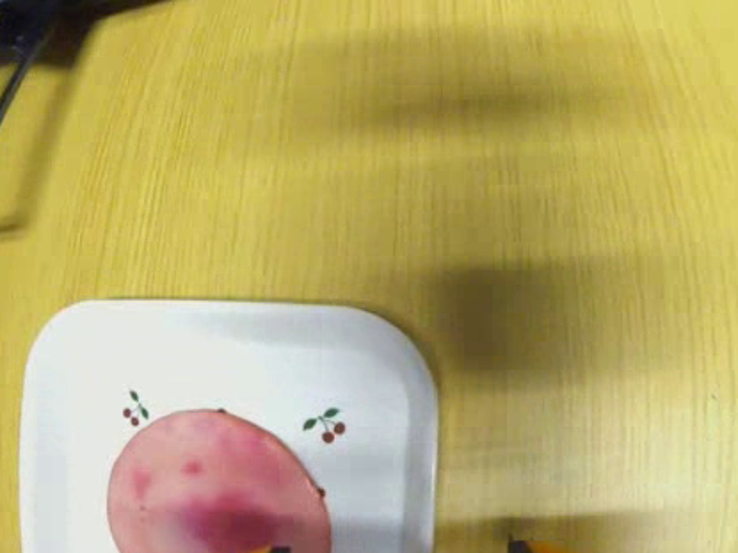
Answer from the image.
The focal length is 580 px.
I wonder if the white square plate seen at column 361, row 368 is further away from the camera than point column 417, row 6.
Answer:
No
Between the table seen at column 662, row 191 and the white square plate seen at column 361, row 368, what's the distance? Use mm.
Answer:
124 mm
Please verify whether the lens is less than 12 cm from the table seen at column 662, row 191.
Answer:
No
